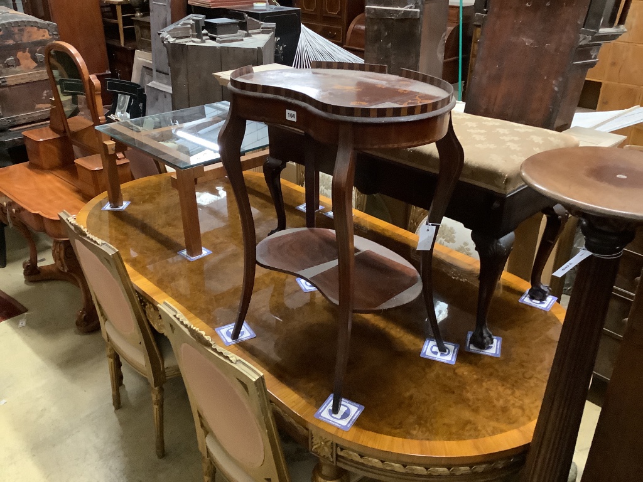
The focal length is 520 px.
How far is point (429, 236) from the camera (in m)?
1.289
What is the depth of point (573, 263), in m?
0.839
